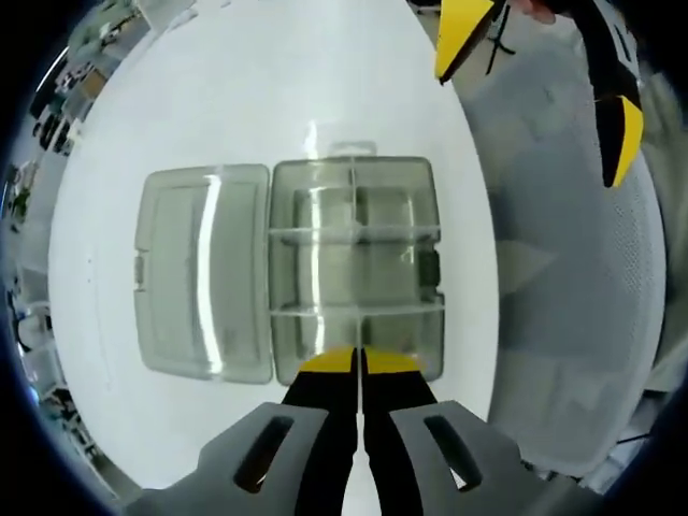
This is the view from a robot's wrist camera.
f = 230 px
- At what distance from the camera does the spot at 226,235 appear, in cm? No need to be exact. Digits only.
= 15
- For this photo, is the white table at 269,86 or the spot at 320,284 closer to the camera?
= spot at 320,284
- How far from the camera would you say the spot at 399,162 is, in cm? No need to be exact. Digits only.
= 16
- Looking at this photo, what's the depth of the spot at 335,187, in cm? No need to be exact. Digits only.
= 20
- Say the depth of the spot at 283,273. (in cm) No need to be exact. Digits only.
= 17
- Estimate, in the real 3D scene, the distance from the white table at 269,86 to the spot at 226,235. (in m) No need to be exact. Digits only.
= 0.21
